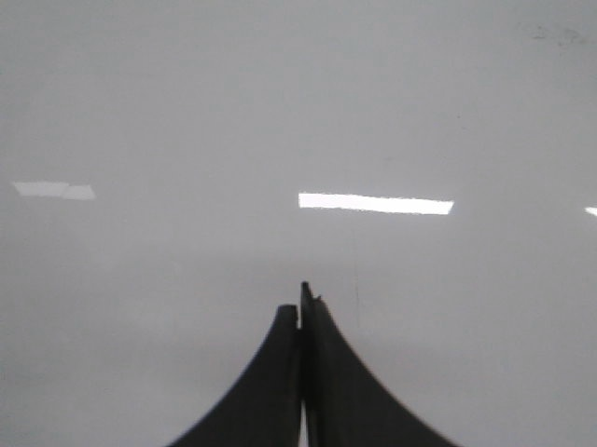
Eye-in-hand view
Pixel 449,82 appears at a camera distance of 0.312 m.
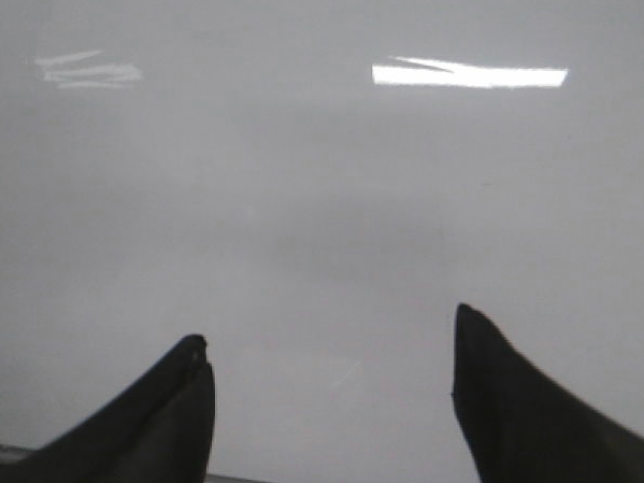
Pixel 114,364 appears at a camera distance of 0.418 m.
